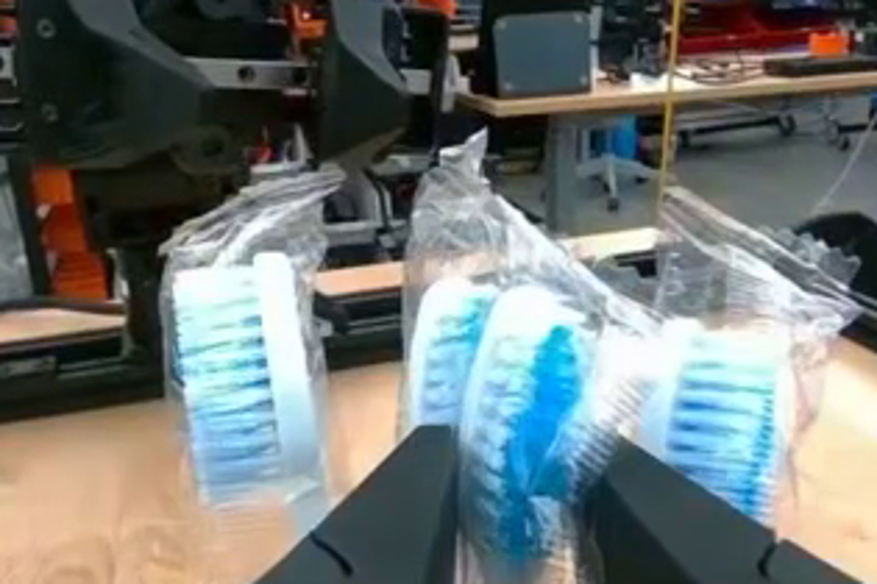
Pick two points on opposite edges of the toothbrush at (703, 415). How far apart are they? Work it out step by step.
True span ≈ 1.7 cm
Edge pixels: (645, 404), (787, 433)
Span in the image = √((787 - 645)² + (433 - 404)²) = 145 px
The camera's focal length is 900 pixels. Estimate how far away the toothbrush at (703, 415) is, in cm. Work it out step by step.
Distance = focal length × true span / span in the image = 900 × 1.7 / 145 = 10.6 cm
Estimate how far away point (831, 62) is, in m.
2.334
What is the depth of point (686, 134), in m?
4.675
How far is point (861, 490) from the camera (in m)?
0.362
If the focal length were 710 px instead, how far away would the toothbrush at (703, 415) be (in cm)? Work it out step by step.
Distance = focal length × true span / span in the image = 710 × 1.7 / 145 = 8.3 cm
